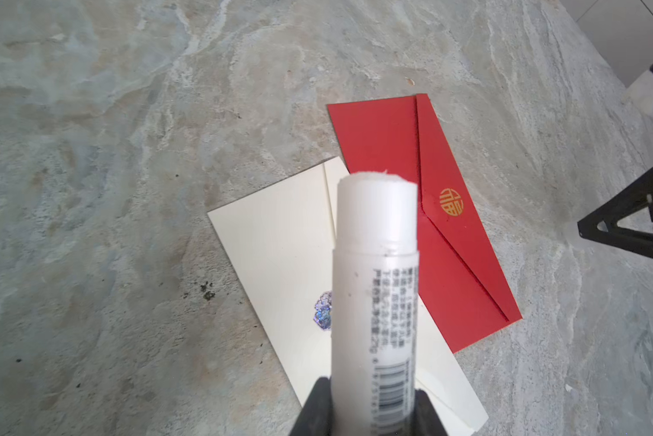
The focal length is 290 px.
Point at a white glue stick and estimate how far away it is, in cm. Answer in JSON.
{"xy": [375, 311], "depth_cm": 7.5}
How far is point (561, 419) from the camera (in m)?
0.240
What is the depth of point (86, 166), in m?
0.194
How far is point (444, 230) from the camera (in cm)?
25.5
